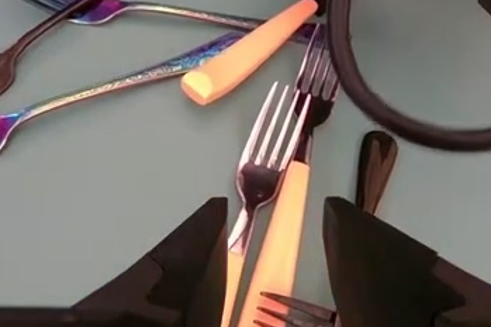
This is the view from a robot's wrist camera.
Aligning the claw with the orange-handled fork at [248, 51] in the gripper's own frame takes 0.2 cm to the left and 1.5 cm up.
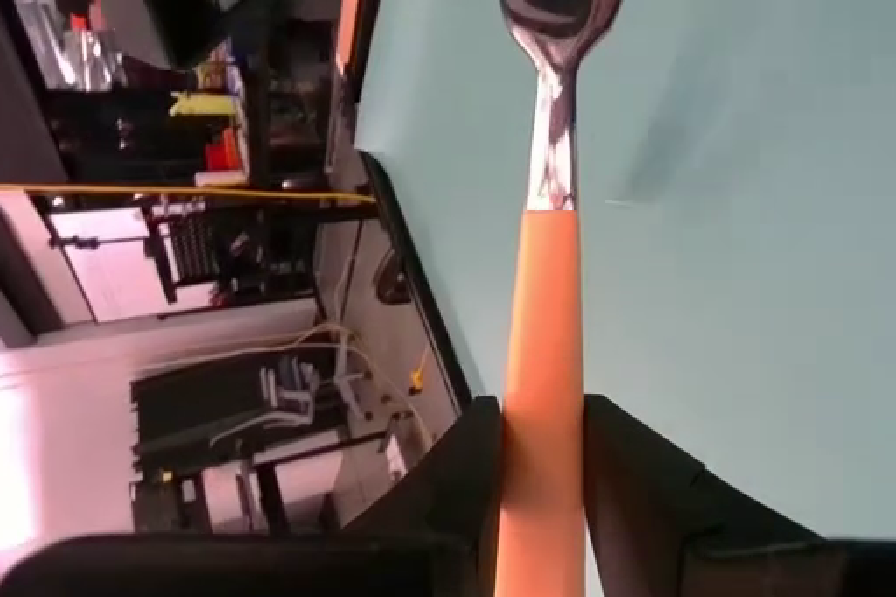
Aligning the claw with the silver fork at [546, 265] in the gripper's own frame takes 0.1 cm to the right and 3.0 cm up.
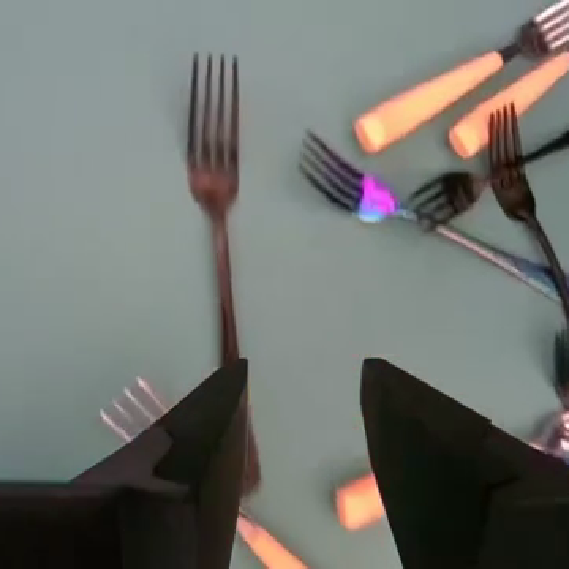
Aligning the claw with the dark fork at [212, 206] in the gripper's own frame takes 3.2 cm to the left and 0.8 cm up.
